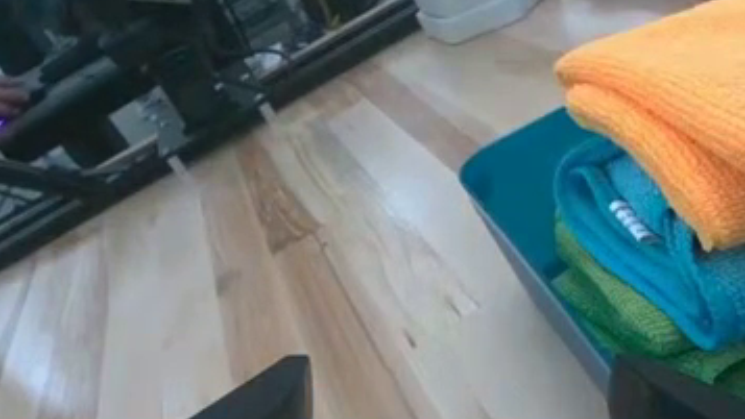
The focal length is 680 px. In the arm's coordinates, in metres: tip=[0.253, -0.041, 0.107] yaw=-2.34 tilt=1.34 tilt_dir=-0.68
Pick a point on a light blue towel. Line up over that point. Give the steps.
Light blue towel: at (725, 292)
Where the gripper would land: below the picture
Error right in the picture ≈ 0.056 m
Error up in the picture ≈ 0.053 m
Picture right, in the arm's axes = (cos(yaw), sin(yaw)) = (cos(-2.34), sin(-2.34)) = (-0.696, -0.718)
Picture up, in the arm's axes = (-sin(yaw), cos(yaw)) = (0.718, -0.696)
Move = error right · picture right + error up · picture up = 0.056 · (-0.696, -0.718) + 0.053 · (0.718, -0.696) = (-0.001, -0.077) m
Target = tip + move = (0.253, -0.041) + (-0.001, -0.077) = (0.252, -0.118) m
Distance to move = √((-0.001)² + (-0.077)²) = 0.077 m
Lined up already (within 0.02 m)? 0.077 ≥ 0.02, so no
